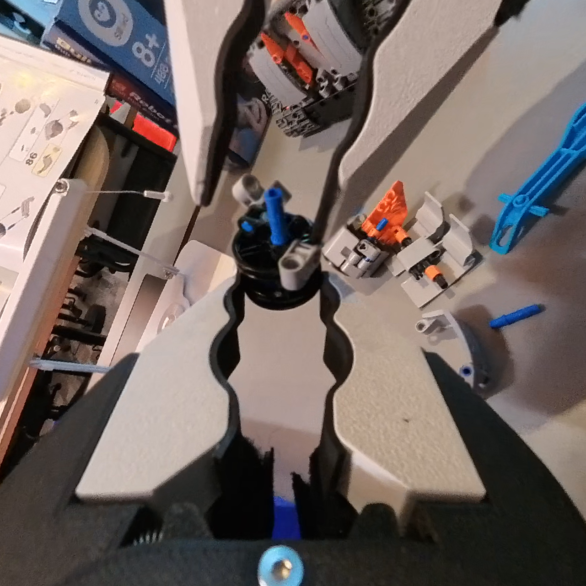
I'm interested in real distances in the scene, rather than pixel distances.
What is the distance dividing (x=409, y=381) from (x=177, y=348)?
2.26 inches

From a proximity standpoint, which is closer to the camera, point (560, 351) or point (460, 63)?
point (460, 63)

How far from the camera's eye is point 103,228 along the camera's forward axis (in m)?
1.44

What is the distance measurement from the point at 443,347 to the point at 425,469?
0.559 feet

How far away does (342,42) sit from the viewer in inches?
10.85

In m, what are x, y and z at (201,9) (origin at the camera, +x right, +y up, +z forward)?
(-0.021, 0.063, 0.086)

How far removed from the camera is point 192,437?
69 mm

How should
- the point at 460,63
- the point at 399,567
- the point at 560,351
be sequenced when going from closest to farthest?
the point at 399,567 → the point at 460,63 → the point at 560,351

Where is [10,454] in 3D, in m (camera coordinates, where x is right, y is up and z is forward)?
(-1.258, -0.723, 1.559)

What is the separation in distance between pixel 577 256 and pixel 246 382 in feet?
0.84

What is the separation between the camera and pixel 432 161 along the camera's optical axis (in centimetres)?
27.5

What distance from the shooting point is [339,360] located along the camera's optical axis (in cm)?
10.0

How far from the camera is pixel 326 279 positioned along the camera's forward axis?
129 millimetres

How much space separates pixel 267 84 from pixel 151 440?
13.18 inches

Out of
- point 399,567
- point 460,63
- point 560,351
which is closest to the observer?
point 399,567

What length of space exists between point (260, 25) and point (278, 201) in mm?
43

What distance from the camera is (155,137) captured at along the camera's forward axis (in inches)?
109.31

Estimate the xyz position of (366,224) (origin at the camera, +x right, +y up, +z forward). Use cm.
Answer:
(5.0, 4.6, 26.2)

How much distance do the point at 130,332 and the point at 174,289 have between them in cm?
14.1

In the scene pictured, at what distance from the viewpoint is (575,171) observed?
8.12 inches

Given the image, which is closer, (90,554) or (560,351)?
(90,554)

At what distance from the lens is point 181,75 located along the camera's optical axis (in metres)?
0.10
